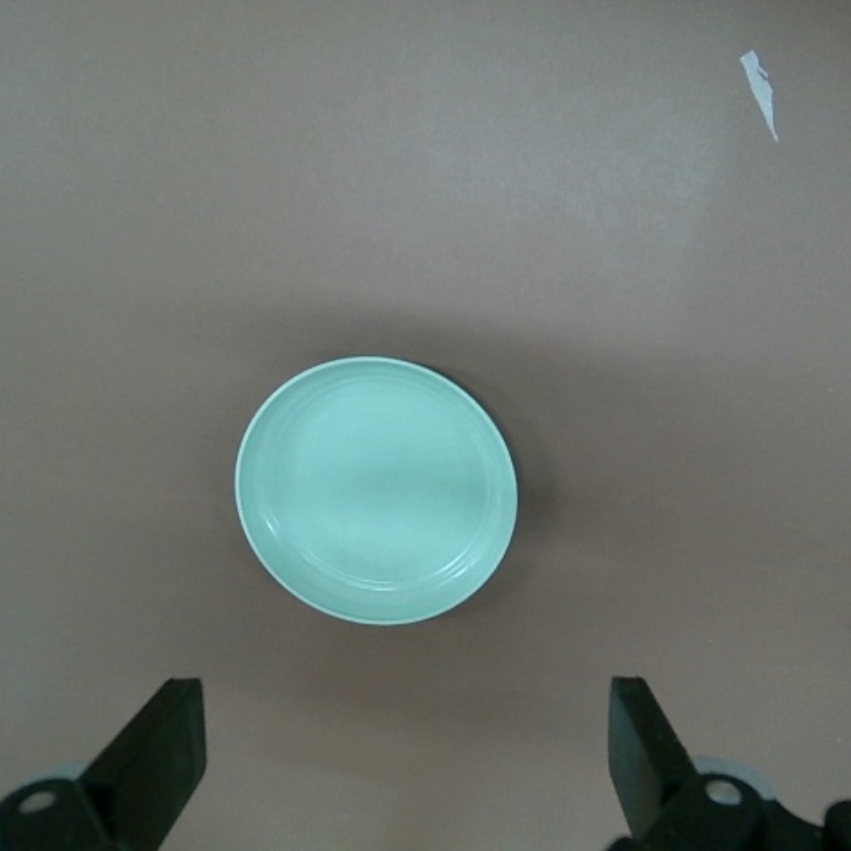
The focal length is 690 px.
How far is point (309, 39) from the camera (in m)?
0.425
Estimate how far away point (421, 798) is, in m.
0.569
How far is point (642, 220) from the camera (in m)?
0.438
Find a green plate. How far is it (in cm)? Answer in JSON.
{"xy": [378, 488], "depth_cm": 49.2}
